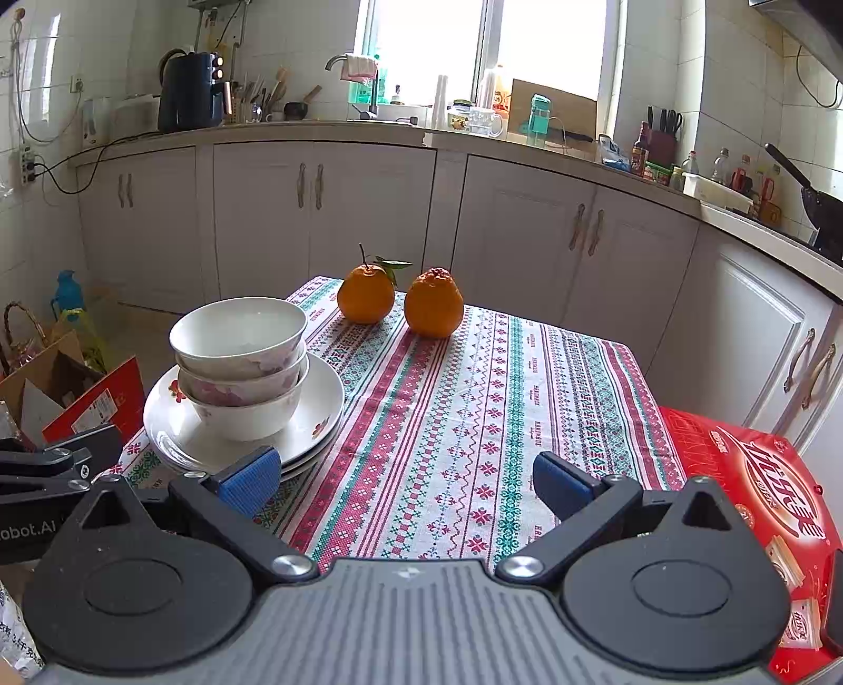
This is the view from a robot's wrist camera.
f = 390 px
Prompt: how wide would u say the orange @ (x=434, y=298) is
[m]
Response: 0.080

Prompt: Between the white bowl @ (x=244, y=339) and the orange @ (x=434, y=298), which is at greater depth?
Response: orange

